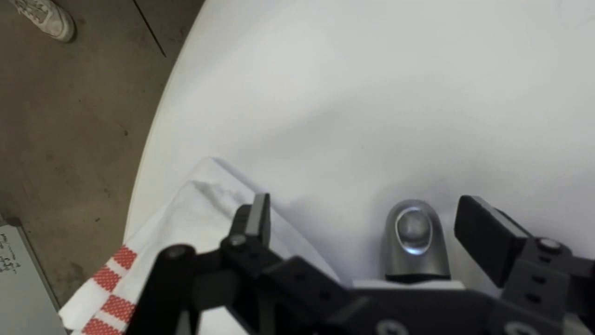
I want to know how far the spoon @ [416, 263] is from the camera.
6.2 in.
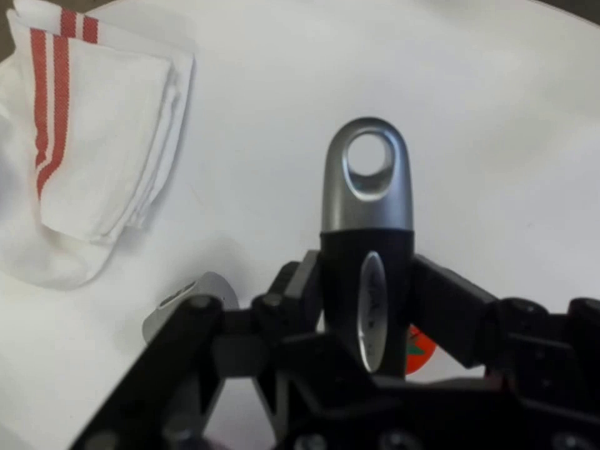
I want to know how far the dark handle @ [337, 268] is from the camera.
6.1 in.
